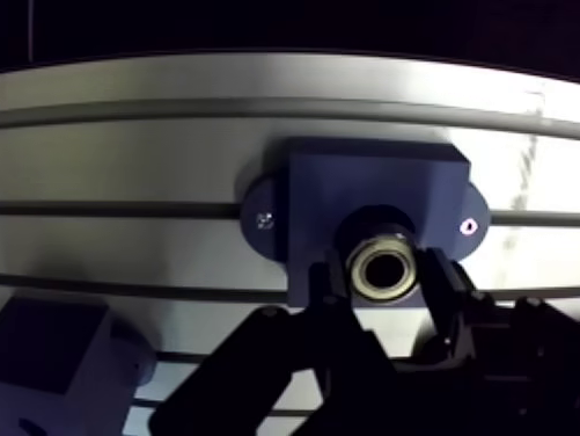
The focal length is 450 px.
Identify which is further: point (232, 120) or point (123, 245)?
point (123, 245)

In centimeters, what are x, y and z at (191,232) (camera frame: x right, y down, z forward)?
(-4.9, 0.7, 21.7)

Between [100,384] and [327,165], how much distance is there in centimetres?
16.9

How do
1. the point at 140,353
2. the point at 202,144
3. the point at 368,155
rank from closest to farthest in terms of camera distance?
the point at 368,155 < the point at 202,144 < the point at 140,353

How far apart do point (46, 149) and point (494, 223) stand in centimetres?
23.0

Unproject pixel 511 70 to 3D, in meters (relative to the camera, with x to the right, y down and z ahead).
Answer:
(0.100, -0.068, 0.177)

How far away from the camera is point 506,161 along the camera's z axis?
194 millimetres

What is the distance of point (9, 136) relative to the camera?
0.19 metres

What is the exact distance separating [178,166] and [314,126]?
2.54 inches

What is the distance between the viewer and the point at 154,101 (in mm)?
191

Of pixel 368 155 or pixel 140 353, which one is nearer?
pixel 368 155

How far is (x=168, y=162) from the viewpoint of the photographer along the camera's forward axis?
199mm

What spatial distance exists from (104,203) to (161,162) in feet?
0.14

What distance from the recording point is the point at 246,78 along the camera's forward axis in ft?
0.60

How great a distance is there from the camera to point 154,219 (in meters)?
0.21

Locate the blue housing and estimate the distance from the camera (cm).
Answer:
[374, 186], 17.6 cm

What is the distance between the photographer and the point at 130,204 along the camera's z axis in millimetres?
217

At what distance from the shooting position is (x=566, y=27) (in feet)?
0.55
